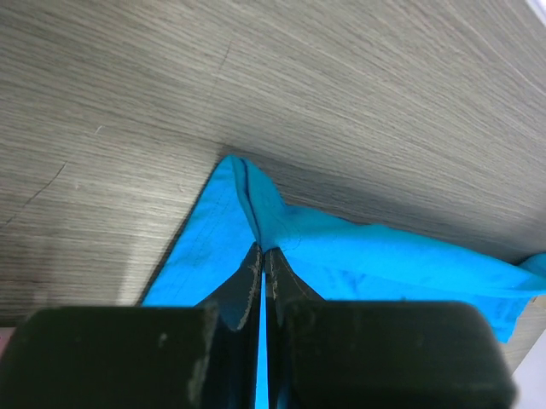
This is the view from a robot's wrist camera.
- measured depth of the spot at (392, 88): 24 centimetres
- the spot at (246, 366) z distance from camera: 6 centimetres
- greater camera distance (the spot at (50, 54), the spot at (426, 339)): the spot at (50, 54)
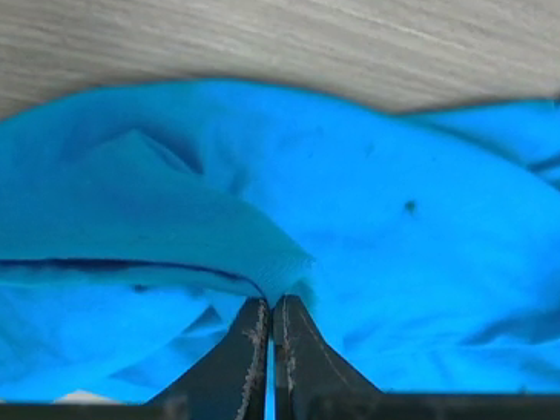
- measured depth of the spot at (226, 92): 26 centimetres
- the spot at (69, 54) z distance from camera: 24 centimetres
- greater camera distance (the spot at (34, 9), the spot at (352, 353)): the spot at (352, 353)
